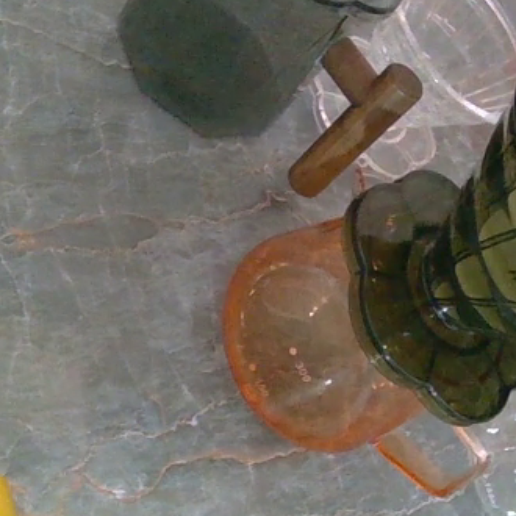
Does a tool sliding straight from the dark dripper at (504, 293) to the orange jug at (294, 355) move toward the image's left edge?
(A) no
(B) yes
B
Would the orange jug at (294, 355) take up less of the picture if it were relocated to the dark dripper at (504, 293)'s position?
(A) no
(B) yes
A
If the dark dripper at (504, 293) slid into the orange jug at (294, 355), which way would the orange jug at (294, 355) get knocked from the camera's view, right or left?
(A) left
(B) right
A
